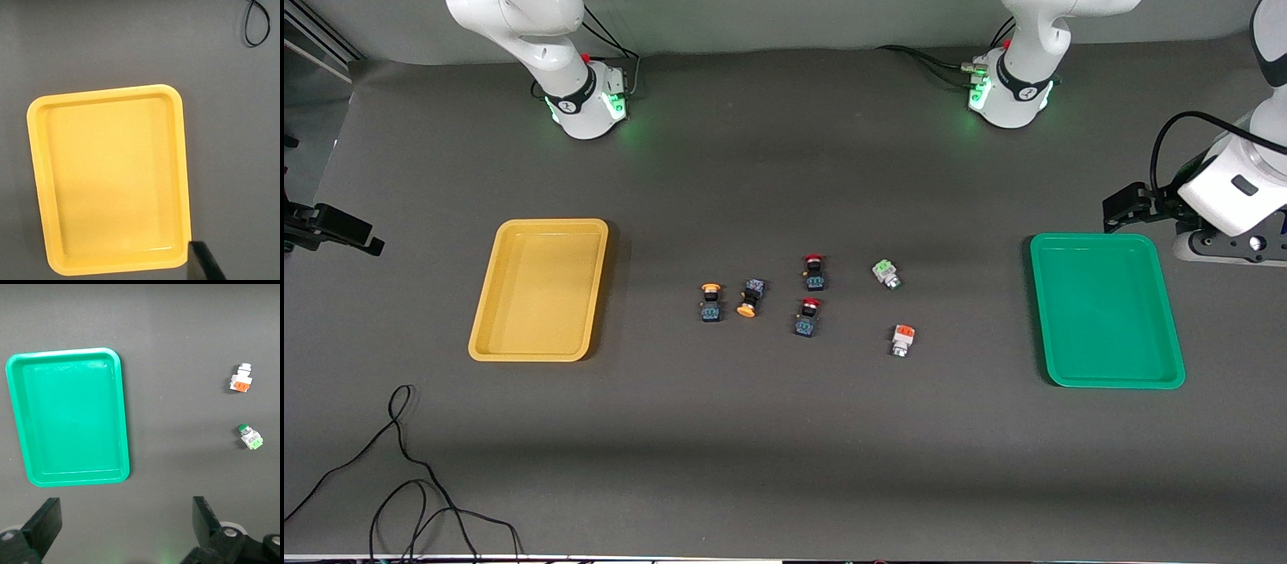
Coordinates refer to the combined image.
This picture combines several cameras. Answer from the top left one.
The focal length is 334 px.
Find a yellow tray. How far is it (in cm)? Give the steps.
Location: (107, 178)
Opposite edges: (102, 90), (119, 271)
Size in the image = √((119 - 102)² + (271 - 90)²) = 182 px
Real size ≈ 33.5 cm
Distance = focal length · real size / size in the image = 334 · 33.5 / 182 = 61.5 cm
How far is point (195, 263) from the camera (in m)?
0.13
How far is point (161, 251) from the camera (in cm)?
62.8
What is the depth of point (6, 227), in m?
0.64
